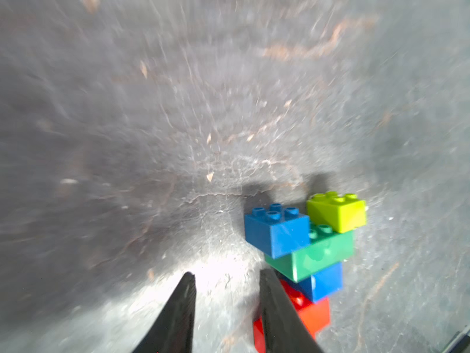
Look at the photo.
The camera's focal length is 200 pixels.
Before approaching the blue brick at column 322, row 283, how far must I move horizontally and vertically to be lined up?

Right 69 mm, then down 42 mm

In the gripper's frame of reference, is the lego at column 278, row 228 up or down from the jaws' axis, and how much?

Up 3 mm

Exercise: find the lateral displacement from the fingertips to the lego at column 278, row 228.

Right 33 mm

